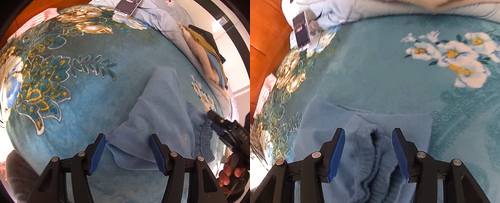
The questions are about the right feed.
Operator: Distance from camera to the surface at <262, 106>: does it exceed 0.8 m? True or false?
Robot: false
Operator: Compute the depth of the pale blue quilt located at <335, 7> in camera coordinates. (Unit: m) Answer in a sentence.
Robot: From the viewpoint of this photo, the pale blue quilt located at <335, 7> is 0.342 m away.
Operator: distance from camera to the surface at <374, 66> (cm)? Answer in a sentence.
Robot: Along the camera's viewing axis, the surface at <374, 66> is 20.8 cm out.
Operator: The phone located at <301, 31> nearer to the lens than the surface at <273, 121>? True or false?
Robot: false
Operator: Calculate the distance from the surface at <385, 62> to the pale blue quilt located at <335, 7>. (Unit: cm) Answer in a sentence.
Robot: Taking depth into account, the surface at <385, 62> and the pale blue quilt located at <335, 7> are 34.3 cm apart.
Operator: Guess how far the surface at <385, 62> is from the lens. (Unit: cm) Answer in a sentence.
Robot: Along the camera's viewing axis, the surface at <385, 62> is 20.3 cm out.
